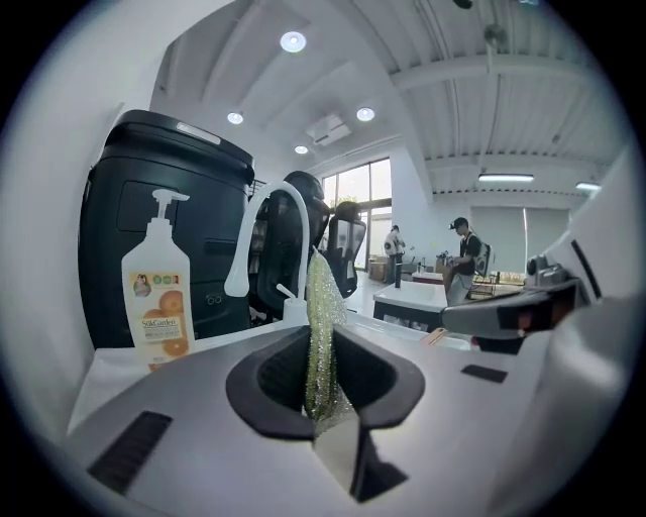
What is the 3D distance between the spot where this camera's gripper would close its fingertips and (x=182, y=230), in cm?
44.1

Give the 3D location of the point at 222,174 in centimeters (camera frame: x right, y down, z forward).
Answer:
(-30.6, -25.2, 39.3)

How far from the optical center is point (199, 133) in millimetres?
262

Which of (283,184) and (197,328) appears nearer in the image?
(283,184)

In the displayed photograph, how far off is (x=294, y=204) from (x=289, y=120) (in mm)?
5192

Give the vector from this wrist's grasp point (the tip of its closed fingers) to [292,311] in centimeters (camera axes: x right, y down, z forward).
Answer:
(-7.5, 7.8, 22.8)

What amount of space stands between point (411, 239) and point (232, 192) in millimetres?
4709

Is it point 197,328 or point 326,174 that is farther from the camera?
point 326,174

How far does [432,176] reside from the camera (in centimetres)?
294.0

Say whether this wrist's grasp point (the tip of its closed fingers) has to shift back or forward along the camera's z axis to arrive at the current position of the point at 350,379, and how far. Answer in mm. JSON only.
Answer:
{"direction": "back", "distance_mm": 34}

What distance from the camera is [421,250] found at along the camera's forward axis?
389.7cm

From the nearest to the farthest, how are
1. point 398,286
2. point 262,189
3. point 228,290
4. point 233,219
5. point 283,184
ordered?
1. point 228,290
2. point 262,189
3. point 283,184
4. point 233,219
5. point 398,286

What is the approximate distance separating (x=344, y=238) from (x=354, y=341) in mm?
1221

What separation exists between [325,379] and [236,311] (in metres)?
0.510

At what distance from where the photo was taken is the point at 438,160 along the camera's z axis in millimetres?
2262

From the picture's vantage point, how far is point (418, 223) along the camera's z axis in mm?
3971

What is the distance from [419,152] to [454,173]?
5.091ft

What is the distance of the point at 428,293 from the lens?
0.877 meters

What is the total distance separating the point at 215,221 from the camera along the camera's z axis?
1.306 feet

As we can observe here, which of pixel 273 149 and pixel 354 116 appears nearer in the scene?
pixel 354 116

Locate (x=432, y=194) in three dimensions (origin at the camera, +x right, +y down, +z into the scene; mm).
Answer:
(3043, -1659, 3463)

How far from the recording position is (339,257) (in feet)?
4.224

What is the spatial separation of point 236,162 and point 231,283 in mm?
436

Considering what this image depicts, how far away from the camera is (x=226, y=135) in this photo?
3.592 meters

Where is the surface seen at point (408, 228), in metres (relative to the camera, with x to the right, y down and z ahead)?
(2.613, -0.788, 4.177)

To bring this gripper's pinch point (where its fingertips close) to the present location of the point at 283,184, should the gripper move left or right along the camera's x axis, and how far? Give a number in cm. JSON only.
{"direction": "left", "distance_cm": 7.0}

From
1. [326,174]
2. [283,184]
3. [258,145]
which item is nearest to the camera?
[283,184]
